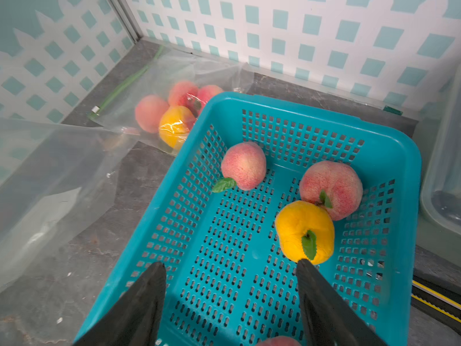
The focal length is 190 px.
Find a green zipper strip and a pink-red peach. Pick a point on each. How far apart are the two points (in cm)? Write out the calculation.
Green zipper strip: pixel (128, 81), depth ≈ 50.1 cm
Pink-red peach: pixel (244, 161), depth ≈ 28.2 cm
Difference in the image plane ≈ 34.5 cm
Depth difference = 50.1 - 28.2 = 21.9 cm
Total distance = sqrt(difference in the image plane^2 + depth difference^2) = sqrt(34.5^2 + 21.9^2) = 40.9 cm
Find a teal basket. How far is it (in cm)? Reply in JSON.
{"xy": [232, 296], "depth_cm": 27.4}
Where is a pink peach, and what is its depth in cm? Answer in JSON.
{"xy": [184, 90], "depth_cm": 38.0}
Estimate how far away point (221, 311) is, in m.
0.268
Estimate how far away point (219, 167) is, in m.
0.334
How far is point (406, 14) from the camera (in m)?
0.284
